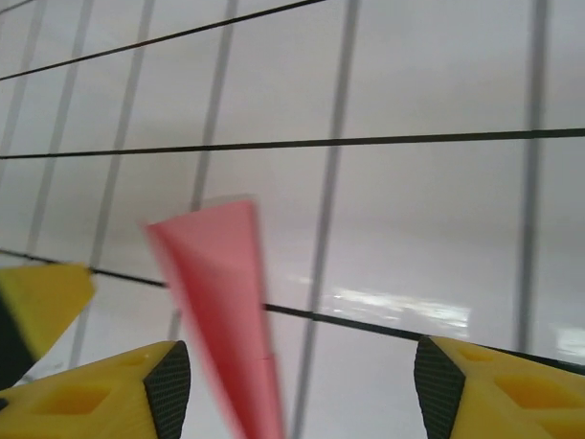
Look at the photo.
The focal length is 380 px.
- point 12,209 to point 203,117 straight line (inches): 10.0
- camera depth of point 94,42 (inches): 14.6
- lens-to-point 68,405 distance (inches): 2.7
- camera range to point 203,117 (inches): 10.9
